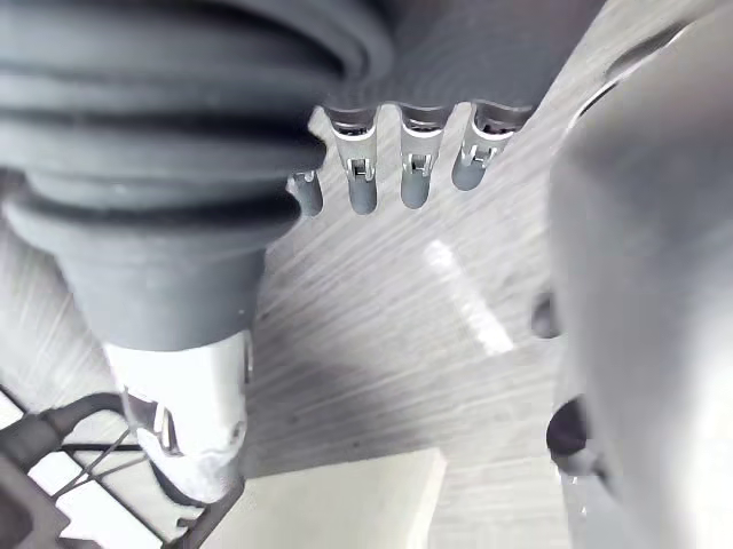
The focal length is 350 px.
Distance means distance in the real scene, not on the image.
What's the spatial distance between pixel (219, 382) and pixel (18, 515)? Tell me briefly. Close to 66.0 cm.
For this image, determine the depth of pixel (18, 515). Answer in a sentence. I'd say 46.3 cm.
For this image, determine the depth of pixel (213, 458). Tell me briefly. Looks like 11.1 cm.
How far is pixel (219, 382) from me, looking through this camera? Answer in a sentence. I'd estimate 7.3 cm.
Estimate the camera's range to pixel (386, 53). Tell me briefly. 6.6 cm from the camera.
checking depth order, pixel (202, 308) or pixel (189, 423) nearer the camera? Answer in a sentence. I'd say pixel (202, 308).
